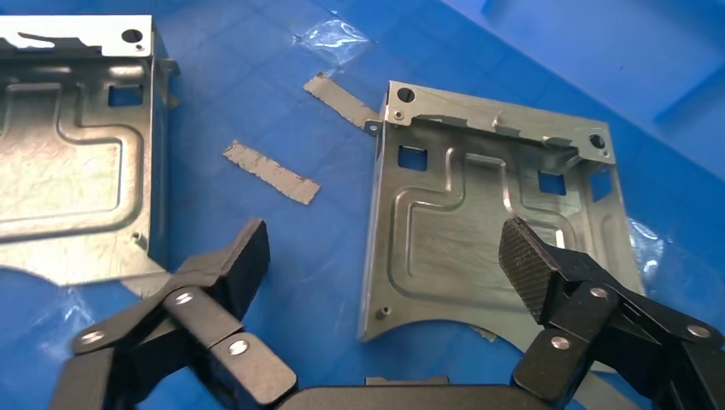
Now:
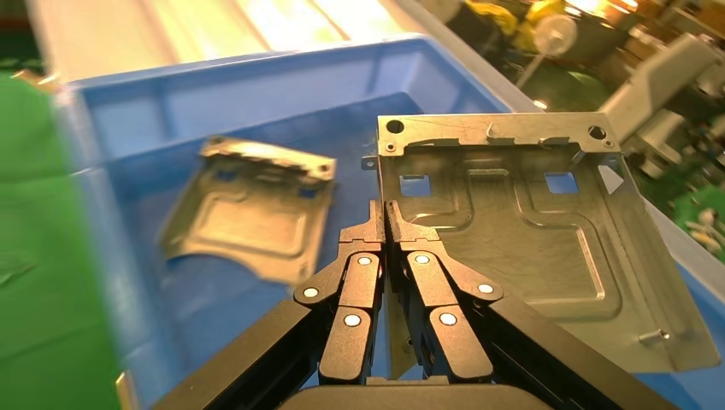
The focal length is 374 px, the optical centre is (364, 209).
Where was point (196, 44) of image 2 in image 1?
out of view
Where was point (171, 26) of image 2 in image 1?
out of view
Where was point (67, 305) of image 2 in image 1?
out of view
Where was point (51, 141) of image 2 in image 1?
out of view
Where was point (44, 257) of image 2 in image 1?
out of view
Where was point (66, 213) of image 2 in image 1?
out of view
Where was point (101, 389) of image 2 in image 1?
out of view
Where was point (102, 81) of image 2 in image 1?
out of view
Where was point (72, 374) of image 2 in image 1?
out of view
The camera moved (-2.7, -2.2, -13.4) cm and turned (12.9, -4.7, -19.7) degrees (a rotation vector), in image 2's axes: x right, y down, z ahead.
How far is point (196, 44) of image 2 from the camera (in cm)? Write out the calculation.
Match in image 1: out of view, so can't triangulate
Depth ≈ 42.4 cm
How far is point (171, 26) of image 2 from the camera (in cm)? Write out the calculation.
Match in image 1: out of view, so can't triangulate
Depth ≈ 43.2 cm
